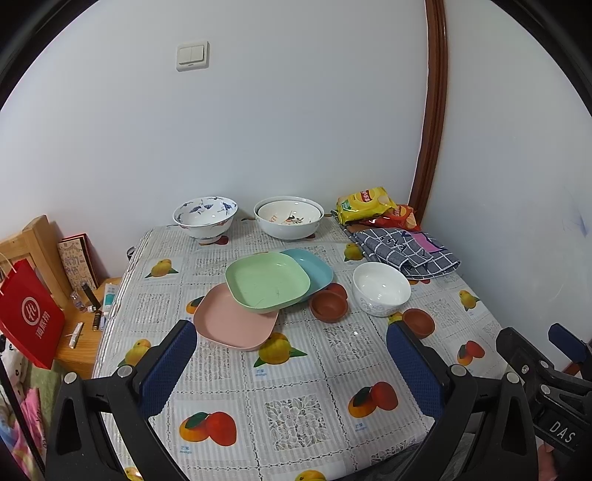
**Question:** Quick one: depth of point 445,281? A rough figure will do.
**Answer:** 505 mm

**Question:** I'm trying to tell which is farther from the camera, point 175,271 or point 281,288.
**Answer:** point 175,271

**Question:** What's the depth to point 160,426? A rough figure will do.
**Answer:** 215 mm

**Question:** Give me the depth of point 319,90. A rough figure will do.
**Answer:** 530 mm

**Question:** Which of these is closer to the viewer: point 486,238 or point 337,416?
**Answer:** point 337,416

**Question:** Estimate the distance that separates point 281,288 and point 337,416. A rough figure will do.
**Answer:** 245 mm

